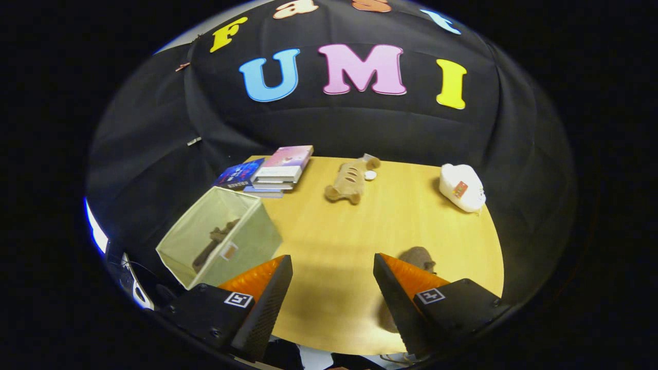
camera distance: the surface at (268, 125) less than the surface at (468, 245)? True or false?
False

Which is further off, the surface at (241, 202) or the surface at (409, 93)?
surface at (409, 93)

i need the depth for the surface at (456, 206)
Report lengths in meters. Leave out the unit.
0.441

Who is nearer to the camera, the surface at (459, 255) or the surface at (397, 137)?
surface at (459, 255)

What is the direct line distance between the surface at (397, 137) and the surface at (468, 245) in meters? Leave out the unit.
0.606

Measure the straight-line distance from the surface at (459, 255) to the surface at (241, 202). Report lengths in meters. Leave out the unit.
0.560

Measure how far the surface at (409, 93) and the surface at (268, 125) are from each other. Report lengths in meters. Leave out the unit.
0.716

